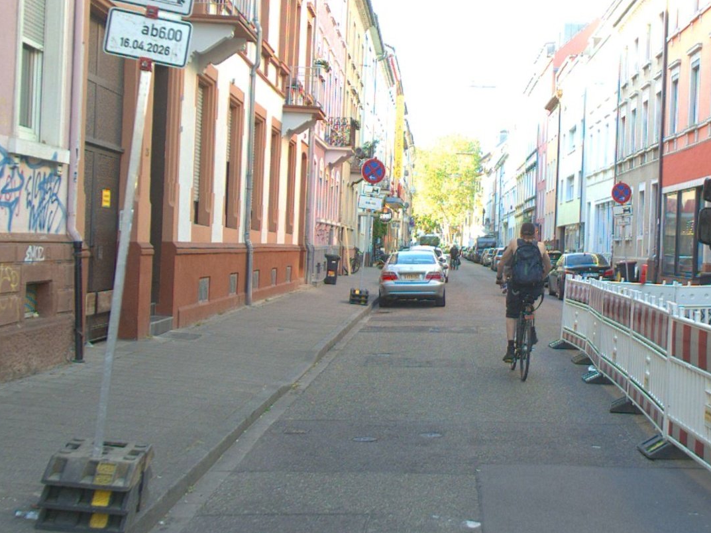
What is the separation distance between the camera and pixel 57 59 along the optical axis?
11.1m

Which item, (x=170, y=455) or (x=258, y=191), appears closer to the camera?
(x=170, y=455)

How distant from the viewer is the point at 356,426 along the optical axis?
29.6 feet

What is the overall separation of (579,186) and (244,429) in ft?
171

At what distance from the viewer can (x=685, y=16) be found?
114 ft

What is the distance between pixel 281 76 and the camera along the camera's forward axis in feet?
84.6

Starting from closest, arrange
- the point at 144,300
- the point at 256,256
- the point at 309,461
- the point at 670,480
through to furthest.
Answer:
the point at 670,480
the point at 309,461
the point at 144,300
the point at 256,256

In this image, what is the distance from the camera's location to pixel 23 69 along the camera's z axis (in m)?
10.1

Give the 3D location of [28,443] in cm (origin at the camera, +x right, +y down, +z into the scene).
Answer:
(-213, 111, 729)

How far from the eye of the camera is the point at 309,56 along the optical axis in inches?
1236

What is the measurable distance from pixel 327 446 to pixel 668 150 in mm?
30806

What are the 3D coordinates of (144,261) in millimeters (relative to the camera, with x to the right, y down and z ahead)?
(-2712, -65, 14183)

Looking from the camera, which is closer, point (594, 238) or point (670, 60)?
point (670, 60)

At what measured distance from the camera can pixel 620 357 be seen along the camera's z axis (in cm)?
1101

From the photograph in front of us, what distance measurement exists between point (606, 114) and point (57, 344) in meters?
42.5

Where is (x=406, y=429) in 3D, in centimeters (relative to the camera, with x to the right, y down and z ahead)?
(43, 129, 894)

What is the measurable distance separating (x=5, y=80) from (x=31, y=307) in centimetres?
227

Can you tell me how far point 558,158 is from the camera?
6799cm

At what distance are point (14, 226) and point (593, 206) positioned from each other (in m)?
46.7

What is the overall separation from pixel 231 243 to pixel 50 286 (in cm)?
950

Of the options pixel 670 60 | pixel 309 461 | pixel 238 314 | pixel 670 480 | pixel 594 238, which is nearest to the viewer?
pixel 670 480

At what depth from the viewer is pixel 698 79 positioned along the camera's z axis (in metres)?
33.2

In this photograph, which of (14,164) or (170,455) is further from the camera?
(14,164)
